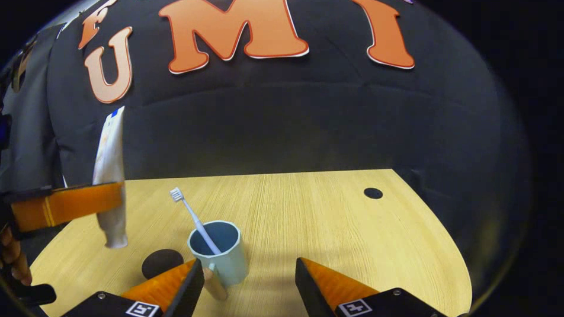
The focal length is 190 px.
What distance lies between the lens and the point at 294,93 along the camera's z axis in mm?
438

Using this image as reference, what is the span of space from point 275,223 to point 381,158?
390 millimetres

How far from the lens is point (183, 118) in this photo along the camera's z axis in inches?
18.34

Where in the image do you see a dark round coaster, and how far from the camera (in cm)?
(162,262), 24.8 cm

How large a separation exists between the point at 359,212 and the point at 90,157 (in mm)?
964

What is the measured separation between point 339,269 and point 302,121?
381 mm

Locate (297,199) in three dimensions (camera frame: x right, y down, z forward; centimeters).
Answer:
(3.9, 10.9, 44.0)

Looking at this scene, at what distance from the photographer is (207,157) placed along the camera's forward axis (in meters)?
0.534

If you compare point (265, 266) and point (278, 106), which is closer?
point (265, 266)

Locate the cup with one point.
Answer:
(218,253)

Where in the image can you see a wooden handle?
(214, 282)

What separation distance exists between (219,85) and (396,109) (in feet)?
1.529

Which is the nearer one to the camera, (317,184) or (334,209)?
(334,209)

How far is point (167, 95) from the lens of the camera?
426 mm

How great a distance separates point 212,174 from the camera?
568 millimetres

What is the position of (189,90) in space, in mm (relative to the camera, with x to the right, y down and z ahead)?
(-224, -208, 423)

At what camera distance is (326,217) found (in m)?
0.371

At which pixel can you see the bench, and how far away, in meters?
(339, 230), 0.330 meters

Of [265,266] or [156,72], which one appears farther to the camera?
[156,72]

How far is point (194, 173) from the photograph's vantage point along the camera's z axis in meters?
0.565

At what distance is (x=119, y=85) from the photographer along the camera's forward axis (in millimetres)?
388

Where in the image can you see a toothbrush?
[192,217]
